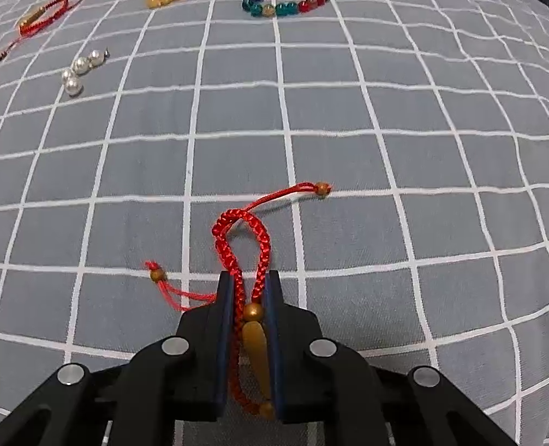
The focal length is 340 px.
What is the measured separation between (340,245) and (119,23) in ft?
0.796

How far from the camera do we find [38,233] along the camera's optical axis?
0.464 feet

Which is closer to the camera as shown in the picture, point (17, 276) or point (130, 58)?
point (17, 276)

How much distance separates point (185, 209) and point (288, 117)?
7.4 cm

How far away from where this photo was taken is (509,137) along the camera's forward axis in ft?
0.567

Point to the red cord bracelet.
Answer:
(246,248)

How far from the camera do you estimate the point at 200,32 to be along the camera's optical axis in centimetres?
20.7

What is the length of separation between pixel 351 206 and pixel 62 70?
0.726ft

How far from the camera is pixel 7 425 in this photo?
4.0 cm

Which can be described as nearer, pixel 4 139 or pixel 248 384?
pixel 248 384

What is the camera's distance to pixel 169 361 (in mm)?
67

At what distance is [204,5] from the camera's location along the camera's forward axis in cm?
22.6

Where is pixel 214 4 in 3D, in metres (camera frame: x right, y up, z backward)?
(-0.046, 0.177, -0.227)

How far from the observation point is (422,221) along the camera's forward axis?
15.0 centimetres

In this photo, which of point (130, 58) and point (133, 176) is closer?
point (133, 176)

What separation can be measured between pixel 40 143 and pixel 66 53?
0.094 m

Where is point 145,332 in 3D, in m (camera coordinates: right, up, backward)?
(-0.051, -0.045, -0.123)

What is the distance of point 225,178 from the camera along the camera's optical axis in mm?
159
